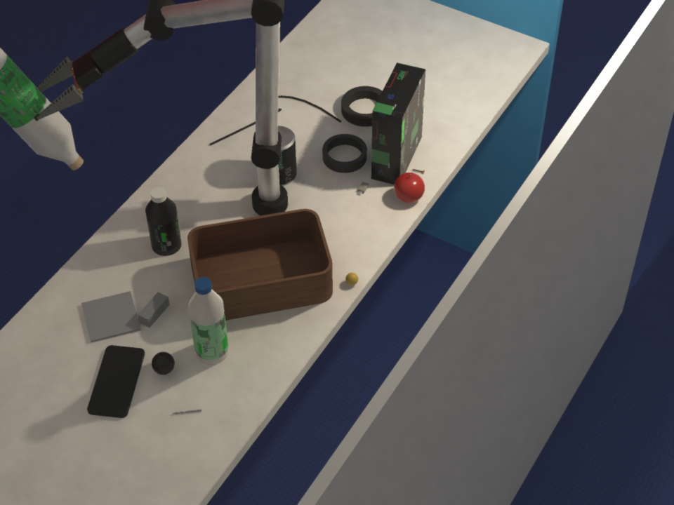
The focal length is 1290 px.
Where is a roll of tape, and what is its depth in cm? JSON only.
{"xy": [347, 165], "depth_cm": 271.3}
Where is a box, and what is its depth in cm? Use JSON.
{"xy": [397, 123], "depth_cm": 257.1}
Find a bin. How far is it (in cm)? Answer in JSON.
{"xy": [264, 262], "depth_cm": 256.3}
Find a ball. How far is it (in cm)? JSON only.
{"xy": [352, 278], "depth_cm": 250.8}
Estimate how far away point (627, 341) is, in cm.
346.3
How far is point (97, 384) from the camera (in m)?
2.364
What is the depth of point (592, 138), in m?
2.308
